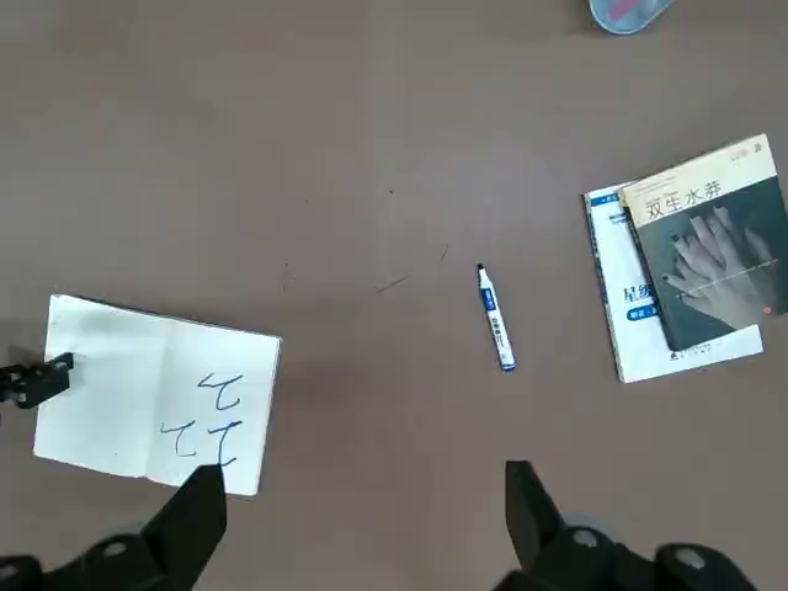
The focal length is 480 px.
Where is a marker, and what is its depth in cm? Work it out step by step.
Pixel: (485, 286)
Endpoints: (479, 264), (510, 371)
Size in pixels = √((510 − 479)² + (371 − 264)²) = 111 px
Real size ≈ 13.8 cm
Depth = focal length × real size ÷ size in pixels = 480 × 13.8 ÷ 111 = 59.7 cm
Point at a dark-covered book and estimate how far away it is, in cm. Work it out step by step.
Pixel: (709, 221)
Endpoints: (691, 160), (745, 325)
Size in pixels = √((745 − 691)² + (325 − 160)²) = 174 px
Real size ≈ 20.6 cm
Depth = focal length × real size ÷ size in pixels = 480 × 20.6 ÷ 174 = 56.8 cm
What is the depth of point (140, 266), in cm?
58.6
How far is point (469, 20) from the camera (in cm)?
54.8
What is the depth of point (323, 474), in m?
0.61
